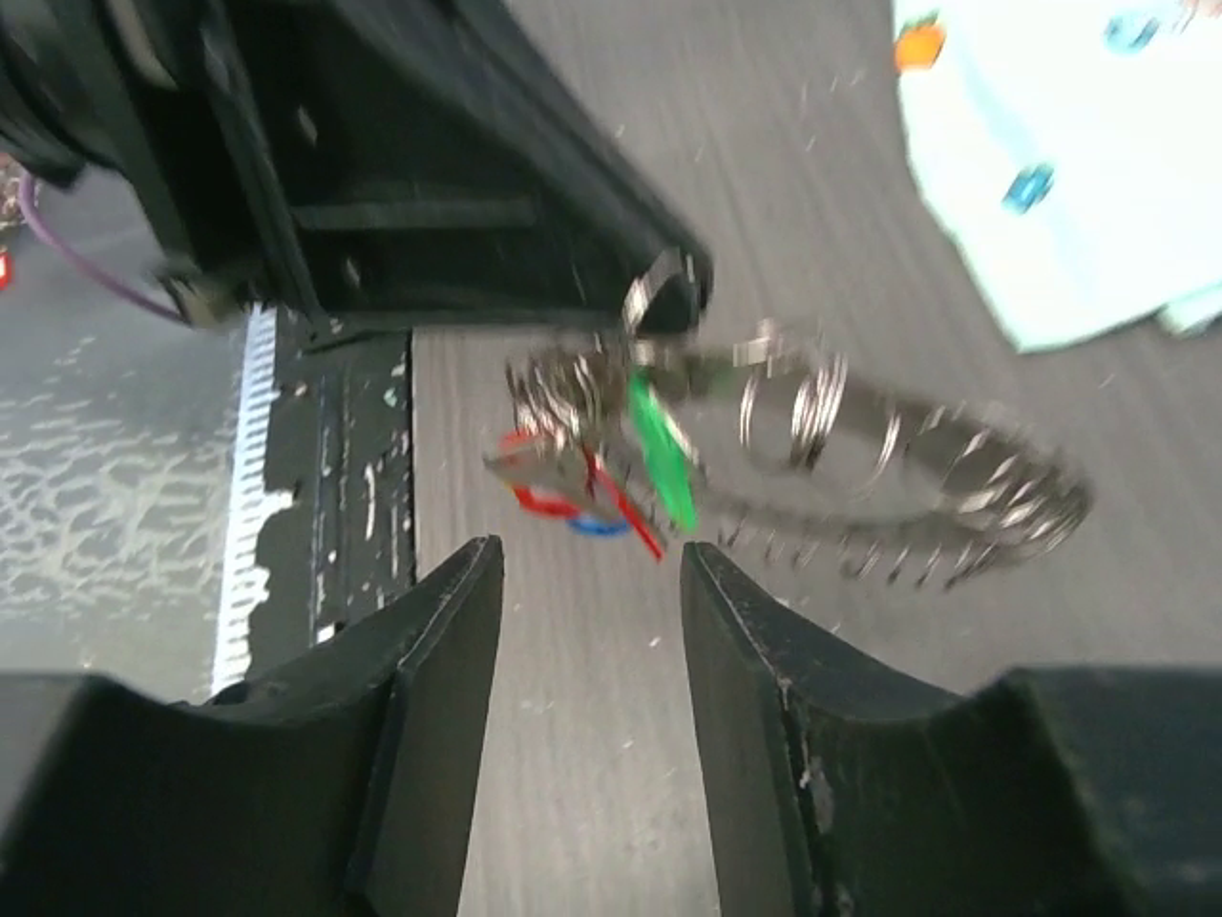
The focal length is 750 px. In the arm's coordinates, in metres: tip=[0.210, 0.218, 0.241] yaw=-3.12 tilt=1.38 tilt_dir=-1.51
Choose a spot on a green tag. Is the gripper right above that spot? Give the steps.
Green tag: pixel (663, 457)
Going straight down, the gripper lands at: (708, 739)
Error right in the image ≈ 0.015 m (measured in the arm's xy plane; from this camera angle, the point appears left of the landing spot)
Error up in the image ≈ 0.027 m
Image right, in the arm's axes = (cos(yaw), sin(yaw)) = (cos(-3.12), sin(-3.12)) = (-1.000, -0.022)
Image up, in the arm's axes = (-sin(yaw), cos(yaw)) = (0.022, -1.000)
Move = error right × image right + error up × image up = 0.015 × (-1.000, -0.022) + 0.027 × (0.022, -1.000) = (-0.014, -0.027) m
New position = tip + move = (0.210, 0.218) + (-0.014, -0.027) = (0.196, 0.191) m
Length of the move = √((-0.014)² + (-0.027)²) = 0.030 m
Lined up (within 0.02 m)? 0.030 ≥ 0.02, so no
